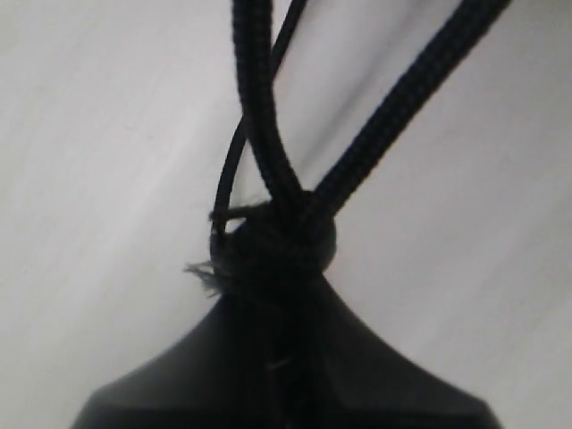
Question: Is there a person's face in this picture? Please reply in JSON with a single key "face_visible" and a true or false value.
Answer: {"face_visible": false}

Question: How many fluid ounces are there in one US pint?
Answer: 16 fluid ounces

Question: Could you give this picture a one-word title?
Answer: Knot

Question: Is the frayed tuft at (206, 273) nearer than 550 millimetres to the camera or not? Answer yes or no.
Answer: Yes

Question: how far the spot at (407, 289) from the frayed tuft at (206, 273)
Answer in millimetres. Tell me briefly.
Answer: Approximately 118 millimetres.

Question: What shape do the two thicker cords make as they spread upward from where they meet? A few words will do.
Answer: A V shape

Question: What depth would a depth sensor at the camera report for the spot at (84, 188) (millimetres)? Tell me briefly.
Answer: About 255 millimetres from the camera.

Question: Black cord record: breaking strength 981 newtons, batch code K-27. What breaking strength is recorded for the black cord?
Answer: The recorded breaking strength of the black cord is 981 newtons.

